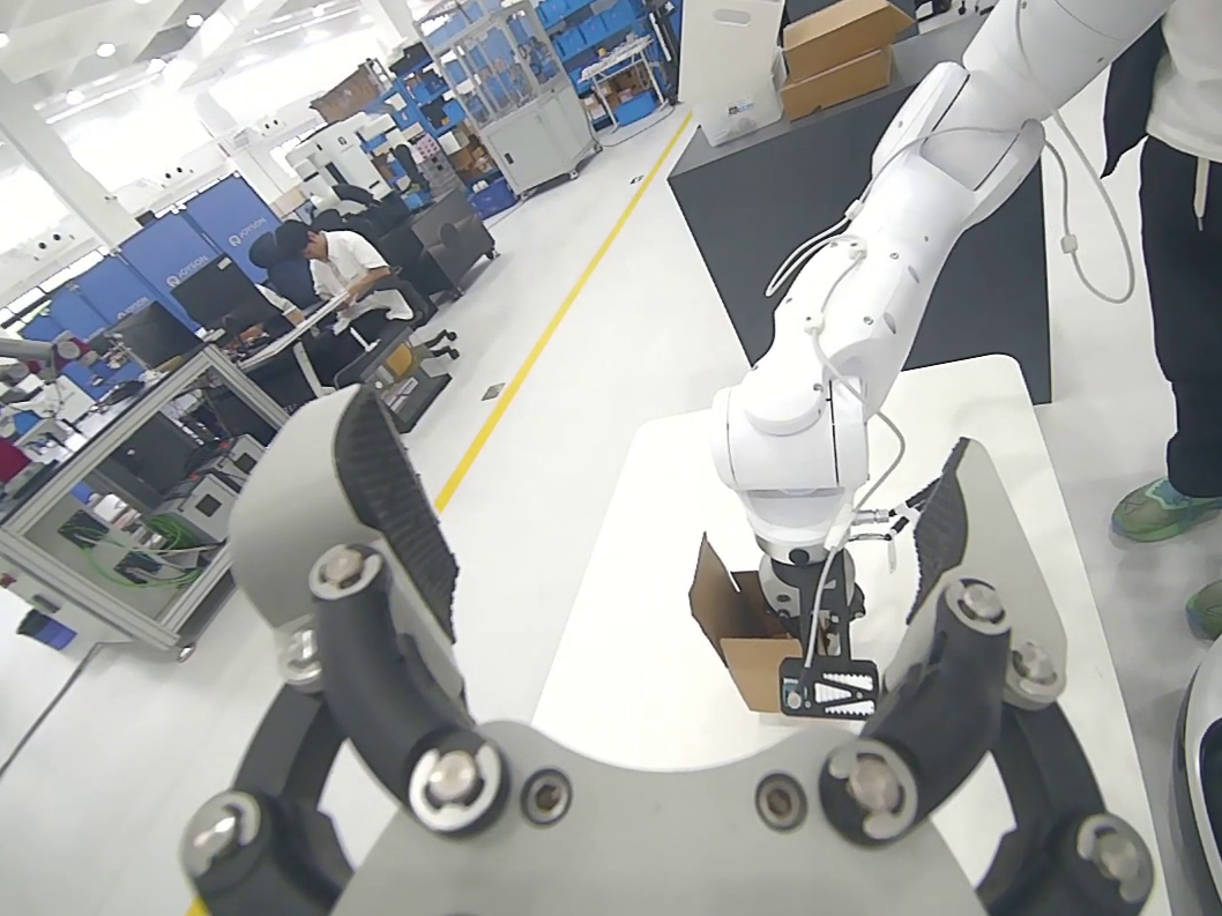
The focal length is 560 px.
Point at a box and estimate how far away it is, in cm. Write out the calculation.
Position in the image: (858, 23)
Edge pixels: (785, 56), (897, 9)
Size in pixels = √((897 − 785)² + (56 − 9)²) = 121 px
Physical size ≈ 21.9 cm
Distance = focal length × physical size / size in pixels = 560 × 21.9 / 121 = 101.4 cm
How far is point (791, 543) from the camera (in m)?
0.385
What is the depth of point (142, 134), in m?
5.815
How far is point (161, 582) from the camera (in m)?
2.440
